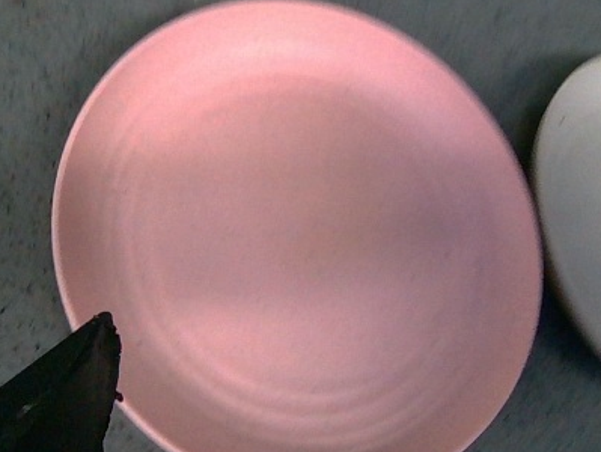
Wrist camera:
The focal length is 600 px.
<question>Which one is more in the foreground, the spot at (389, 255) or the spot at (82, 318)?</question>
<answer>spot at (82, 318)</answer>
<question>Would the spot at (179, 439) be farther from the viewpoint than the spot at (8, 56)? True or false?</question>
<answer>False.</answer>
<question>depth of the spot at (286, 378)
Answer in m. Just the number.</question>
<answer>0.259</answer>
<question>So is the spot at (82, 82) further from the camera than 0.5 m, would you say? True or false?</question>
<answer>False.</answer>
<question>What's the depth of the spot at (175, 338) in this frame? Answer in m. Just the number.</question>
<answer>0.251</answer>
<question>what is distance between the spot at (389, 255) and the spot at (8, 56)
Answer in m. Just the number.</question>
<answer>0.199</answer>
